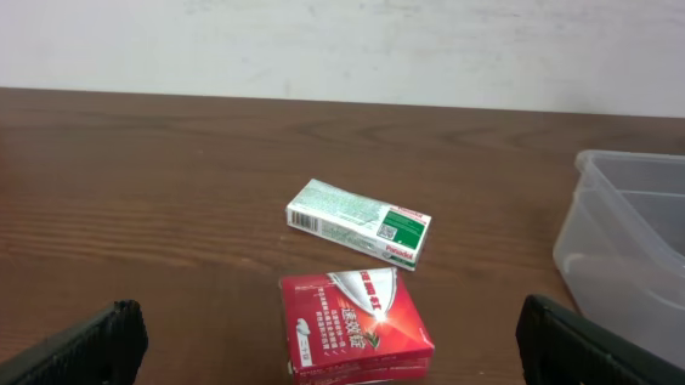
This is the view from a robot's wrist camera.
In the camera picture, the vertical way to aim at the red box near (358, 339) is down.
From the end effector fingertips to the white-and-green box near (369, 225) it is 24.0 cm.
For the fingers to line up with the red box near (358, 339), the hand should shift 2.2 cm right.
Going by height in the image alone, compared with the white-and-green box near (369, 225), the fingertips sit lower.
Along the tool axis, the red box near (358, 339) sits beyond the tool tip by 9.6 cm.
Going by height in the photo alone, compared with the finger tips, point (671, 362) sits lower.
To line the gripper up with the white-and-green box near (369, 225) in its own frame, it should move 4.0 cm right and 11.0 cm down.
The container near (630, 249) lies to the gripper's right.
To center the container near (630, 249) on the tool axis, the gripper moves 18.8 cm right and 7.1 cm down.
